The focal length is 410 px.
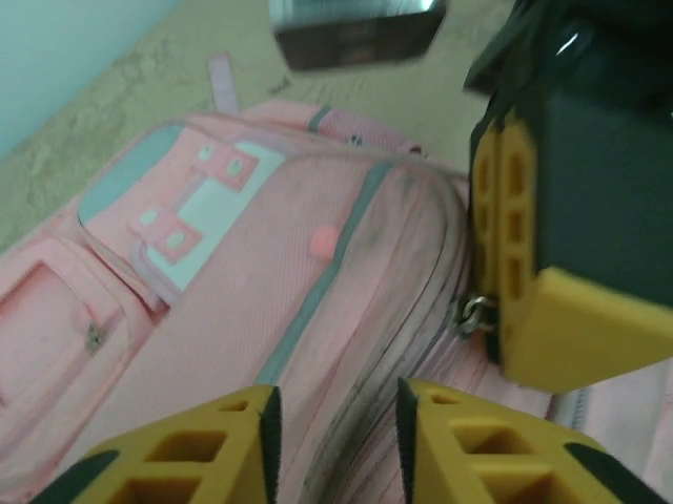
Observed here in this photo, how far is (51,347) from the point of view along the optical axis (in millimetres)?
251

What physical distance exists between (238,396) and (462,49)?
46.5 cm

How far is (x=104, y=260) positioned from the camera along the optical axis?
0.273 metres

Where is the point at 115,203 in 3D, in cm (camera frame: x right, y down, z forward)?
(-15.9, -3.6, 29.8)

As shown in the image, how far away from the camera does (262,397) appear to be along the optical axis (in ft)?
0.272

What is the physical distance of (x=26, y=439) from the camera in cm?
22.0

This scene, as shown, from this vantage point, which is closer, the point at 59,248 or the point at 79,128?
the point at 59,248

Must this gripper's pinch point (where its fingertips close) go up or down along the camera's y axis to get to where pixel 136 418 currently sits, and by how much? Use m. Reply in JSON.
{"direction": "down", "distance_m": 0.045}

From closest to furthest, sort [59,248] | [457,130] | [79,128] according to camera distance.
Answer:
[59,248] → [457,130] → [79,128]

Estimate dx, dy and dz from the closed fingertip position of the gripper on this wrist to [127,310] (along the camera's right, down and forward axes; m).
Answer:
(-0.126, 0.001, 0.155)

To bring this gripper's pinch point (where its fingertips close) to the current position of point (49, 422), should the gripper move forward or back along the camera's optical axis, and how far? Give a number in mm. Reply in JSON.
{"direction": "forward", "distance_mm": 128}

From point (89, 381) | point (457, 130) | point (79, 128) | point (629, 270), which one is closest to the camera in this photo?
point (629, 270)

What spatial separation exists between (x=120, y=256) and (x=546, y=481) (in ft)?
0.896

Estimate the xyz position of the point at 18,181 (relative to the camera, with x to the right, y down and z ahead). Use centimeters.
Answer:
(-35.5, -8.0, 46.1)

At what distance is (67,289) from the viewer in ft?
0.890

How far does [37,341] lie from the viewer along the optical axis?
256 mm

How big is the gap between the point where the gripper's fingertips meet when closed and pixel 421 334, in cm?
4.0

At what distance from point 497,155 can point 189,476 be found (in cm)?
9.3

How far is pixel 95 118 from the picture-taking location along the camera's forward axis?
1.635 feet

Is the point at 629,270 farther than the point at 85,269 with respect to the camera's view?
No

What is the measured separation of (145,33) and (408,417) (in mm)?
676

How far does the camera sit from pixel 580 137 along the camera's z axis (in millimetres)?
76

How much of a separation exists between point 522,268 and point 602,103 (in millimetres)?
34

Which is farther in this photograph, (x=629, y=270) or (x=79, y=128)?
(x=79, y=128)

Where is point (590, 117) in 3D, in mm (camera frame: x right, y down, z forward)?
(48, -25, 76)

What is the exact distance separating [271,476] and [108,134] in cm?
49.5

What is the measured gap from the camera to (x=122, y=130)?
1.558 feet
